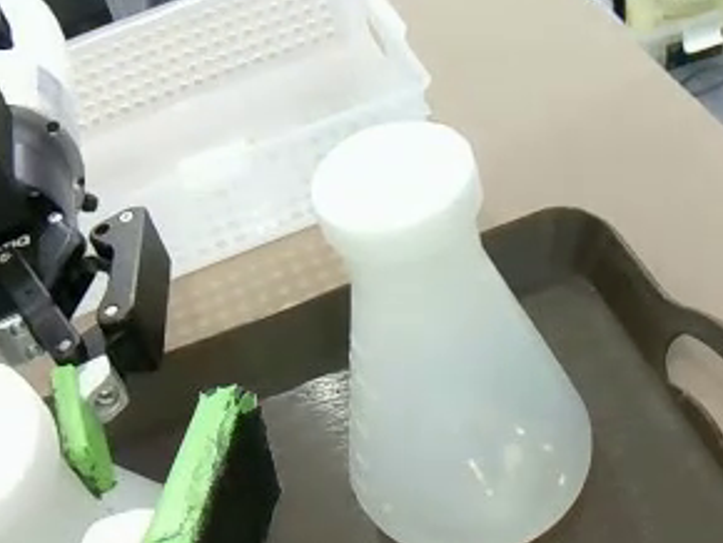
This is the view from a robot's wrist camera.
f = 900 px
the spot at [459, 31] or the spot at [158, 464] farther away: spot at [459, 31]
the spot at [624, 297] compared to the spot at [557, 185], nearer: spot at [624, 297]
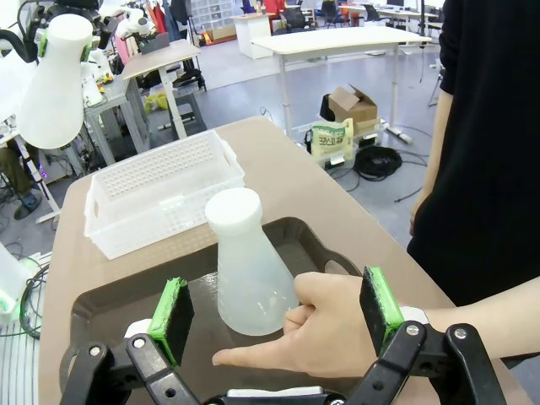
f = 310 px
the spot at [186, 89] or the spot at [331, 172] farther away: spot at [186, 89]
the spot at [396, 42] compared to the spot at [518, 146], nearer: spot at [518, 146]
